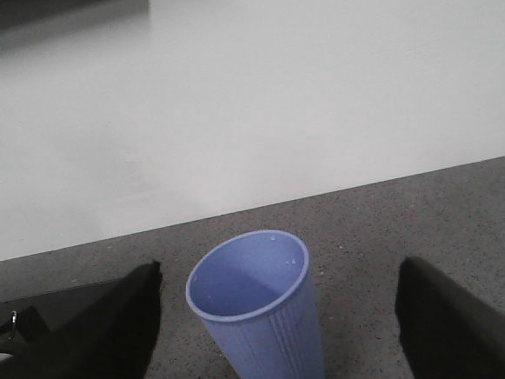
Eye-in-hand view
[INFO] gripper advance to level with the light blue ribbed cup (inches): 4.1
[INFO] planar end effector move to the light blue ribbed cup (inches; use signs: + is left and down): 0.4, 3.8
